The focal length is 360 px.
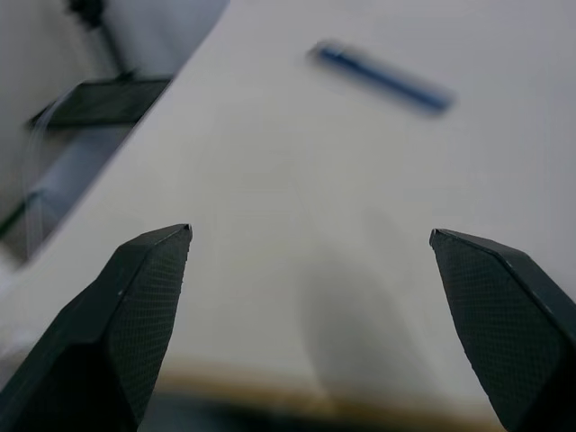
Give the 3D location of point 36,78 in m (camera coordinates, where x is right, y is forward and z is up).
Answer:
(-0.574, 0.801, 0.319)

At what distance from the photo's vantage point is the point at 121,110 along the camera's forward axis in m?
0.819

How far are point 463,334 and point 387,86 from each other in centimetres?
18.3

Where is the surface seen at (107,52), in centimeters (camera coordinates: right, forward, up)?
(-43.2, 84.3, 39.7)

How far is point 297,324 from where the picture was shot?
0.126 m

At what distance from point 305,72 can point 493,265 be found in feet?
0.704

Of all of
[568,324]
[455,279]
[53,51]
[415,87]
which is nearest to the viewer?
[568,324]

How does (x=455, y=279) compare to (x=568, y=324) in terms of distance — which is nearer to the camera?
(x=568, y=324)

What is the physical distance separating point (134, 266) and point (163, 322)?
0.022 metres

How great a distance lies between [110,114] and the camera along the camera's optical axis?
0.820 m

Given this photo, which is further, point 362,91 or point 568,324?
point 362,91

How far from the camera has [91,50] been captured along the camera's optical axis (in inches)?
32.49

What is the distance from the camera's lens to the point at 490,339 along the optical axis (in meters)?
0.072

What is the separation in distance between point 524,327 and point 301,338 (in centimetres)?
7.5

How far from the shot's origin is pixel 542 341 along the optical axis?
0.060m

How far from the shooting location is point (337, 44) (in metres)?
0.273

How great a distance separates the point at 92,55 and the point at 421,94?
0.871 meters

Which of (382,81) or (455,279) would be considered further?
(382,81)

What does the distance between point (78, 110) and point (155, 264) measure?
36.54 inches

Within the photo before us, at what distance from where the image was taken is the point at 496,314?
71mm

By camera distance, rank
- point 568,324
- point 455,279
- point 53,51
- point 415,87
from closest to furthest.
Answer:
point 568,324, point 455,279, point 415,87, point 53,51

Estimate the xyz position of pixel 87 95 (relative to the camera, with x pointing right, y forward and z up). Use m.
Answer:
(-0.478, 0.841, 0.293)

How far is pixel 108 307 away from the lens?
0.197ft
